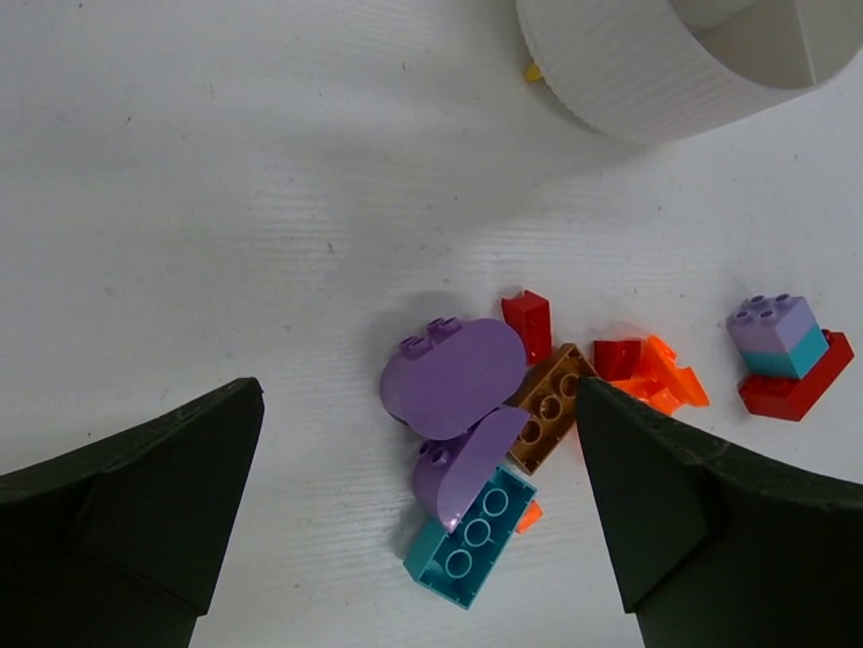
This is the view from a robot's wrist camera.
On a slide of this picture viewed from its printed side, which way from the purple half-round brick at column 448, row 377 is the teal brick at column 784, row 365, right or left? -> right
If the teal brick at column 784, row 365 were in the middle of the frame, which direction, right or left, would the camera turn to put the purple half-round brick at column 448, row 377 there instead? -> left
